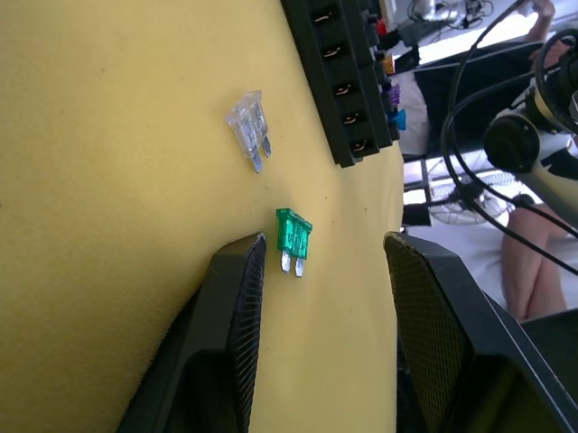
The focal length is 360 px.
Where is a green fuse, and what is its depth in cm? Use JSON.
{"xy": [293, 235], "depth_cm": 11.9}
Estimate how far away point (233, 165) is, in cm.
10.4
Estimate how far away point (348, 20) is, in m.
0.162
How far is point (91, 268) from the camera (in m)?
0.061
